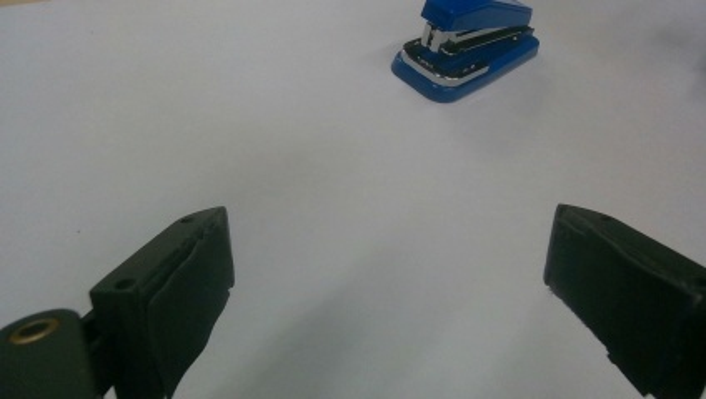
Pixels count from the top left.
Comparing the point at 576,266 and the stapler at 465,45, the smaller distance from the camera belongs to the point at 576,266.
Seen from the camera, the point at 538,97 lies at a depth of 10.6 in.
Going straight from the point at 185,133 to the stapler at 465,45 covers 7.6 in.
